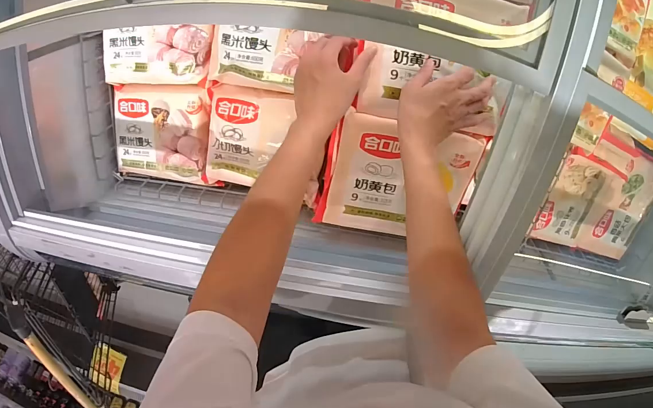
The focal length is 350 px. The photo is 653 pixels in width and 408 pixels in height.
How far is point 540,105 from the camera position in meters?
0.288

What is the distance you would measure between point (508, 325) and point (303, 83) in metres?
0.438

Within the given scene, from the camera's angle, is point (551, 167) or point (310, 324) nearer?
point (551, 167)

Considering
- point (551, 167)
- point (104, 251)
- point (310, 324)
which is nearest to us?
point (551, 167)

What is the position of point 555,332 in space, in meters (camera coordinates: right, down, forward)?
(0.373, 0.194, 0.452)

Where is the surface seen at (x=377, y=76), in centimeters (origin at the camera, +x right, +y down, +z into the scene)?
(7.1, -17.8, 46.6)

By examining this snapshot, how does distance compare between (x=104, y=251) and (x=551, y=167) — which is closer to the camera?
(x=551, y=167)

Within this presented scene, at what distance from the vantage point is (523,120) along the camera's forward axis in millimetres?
306

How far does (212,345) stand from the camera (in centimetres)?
23.4

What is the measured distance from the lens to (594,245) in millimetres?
709

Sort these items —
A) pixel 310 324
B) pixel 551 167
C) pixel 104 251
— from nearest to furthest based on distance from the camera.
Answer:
pixel 551 167 → pixel 104 251 → pixel 310 324

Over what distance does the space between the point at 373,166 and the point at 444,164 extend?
114mm

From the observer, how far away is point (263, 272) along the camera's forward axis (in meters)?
0.309

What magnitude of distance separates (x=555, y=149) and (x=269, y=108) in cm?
42.0

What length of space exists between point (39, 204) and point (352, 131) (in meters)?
0.524

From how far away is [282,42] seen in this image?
0.495 meters

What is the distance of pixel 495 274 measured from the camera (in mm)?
389

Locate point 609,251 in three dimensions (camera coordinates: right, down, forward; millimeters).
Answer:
(757, 99, 711)

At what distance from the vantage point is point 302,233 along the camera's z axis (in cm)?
66.7

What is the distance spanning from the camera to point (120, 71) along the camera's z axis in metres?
0.540

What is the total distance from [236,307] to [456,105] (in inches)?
13.66

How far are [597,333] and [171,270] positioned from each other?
0.716m
